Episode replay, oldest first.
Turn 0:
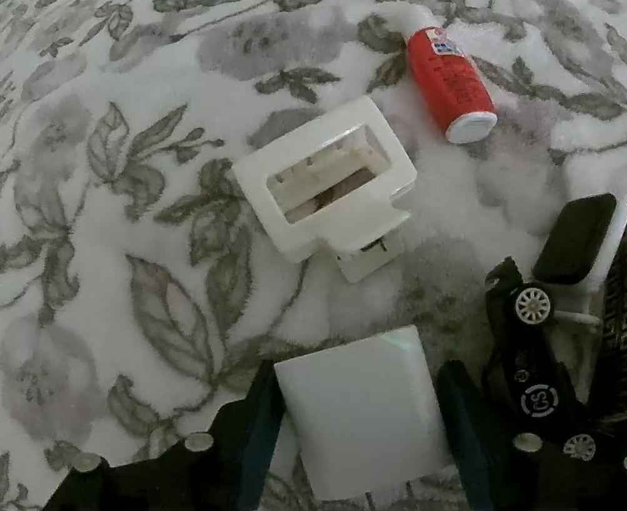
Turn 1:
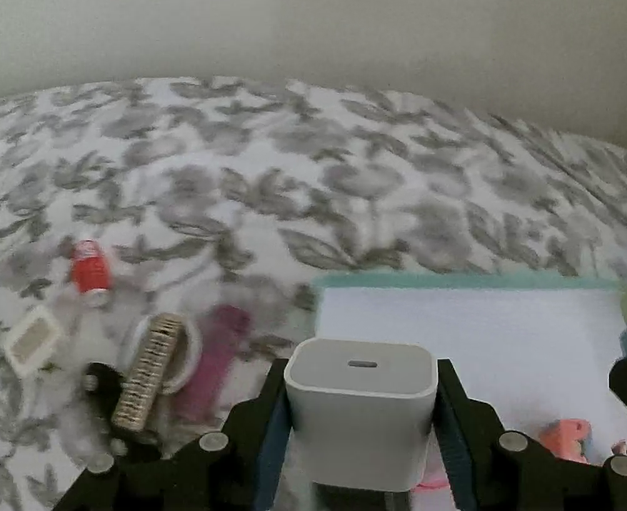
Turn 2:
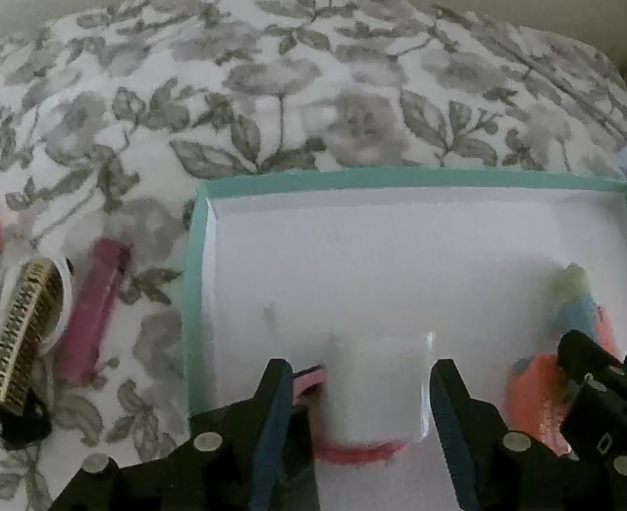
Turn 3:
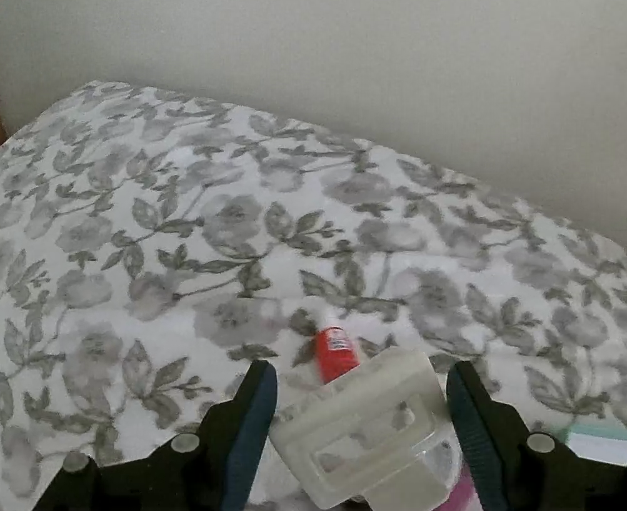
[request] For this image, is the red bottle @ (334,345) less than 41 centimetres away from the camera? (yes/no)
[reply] Yes
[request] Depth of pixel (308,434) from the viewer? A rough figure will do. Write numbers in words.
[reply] Ten centimetres
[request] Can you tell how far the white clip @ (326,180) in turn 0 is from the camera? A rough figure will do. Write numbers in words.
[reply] Fourteen centimetres
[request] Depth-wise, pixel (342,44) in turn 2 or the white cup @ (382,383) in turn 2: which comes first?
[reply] The white cup @ (382,383) in turn 2
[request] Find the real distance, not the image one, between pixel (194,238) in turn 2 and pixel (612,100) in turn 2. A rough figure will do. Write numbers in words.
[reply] Forty-three centimetres
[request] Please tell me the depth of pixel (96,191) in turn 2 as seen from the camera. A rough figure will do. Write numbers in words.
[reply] Twenty-two centimetres
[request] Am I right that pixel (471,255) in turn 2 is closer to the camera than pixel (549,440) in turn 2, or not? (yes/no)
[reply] No
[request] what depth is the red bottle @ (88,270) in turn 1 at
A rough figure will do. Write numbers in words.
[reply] Twenty-six centimetres
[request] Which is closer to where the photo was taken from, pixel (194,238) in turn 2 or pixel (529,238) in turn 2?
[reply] Pixel (194,238) in turn 2
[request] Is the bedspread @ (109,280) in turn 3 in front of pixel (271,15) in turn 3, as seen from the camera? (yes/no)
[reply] Yes
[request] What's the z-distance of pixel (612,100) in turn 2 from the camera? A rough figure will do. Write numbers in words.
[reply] Thirty centimetres
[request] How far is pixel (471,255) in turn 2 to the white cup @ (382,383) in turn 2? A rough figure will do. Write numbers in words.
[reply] Eleven centimetres
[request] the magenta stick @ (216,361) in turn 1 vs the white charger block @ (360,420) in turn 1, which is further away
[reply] The magenta stick
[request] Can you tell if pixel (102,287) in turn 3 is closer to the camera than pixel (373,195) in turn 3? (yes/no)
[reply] Yes
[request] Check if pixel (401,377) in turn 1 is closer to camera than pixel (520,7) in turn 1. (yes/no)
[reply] Yes
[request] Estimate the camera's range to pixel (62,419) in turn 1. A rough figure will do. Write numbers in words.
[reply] Twenty-one centimetres
